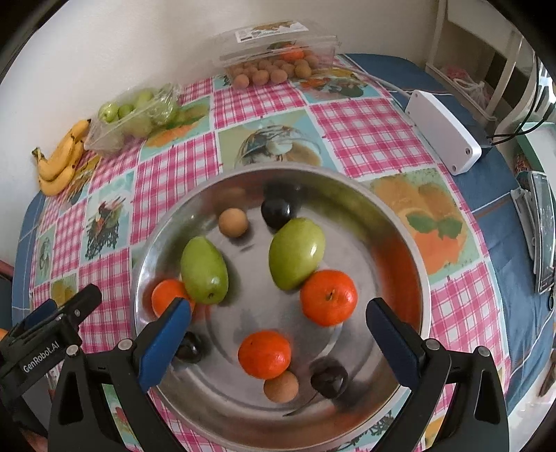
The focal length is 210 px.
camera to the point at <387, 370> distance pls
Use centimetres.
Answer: 12.0 cm
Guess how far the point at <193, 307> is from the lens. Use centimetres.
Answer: 16.0 cm
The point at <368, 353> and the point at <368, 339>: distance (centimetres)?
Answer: 1.2 cm
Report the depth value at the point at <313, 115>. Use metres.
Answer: 0.230 m
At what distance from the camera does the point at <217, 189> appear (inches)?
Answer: 7.0 in
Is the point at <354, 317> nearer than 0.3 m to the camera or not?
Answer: yes
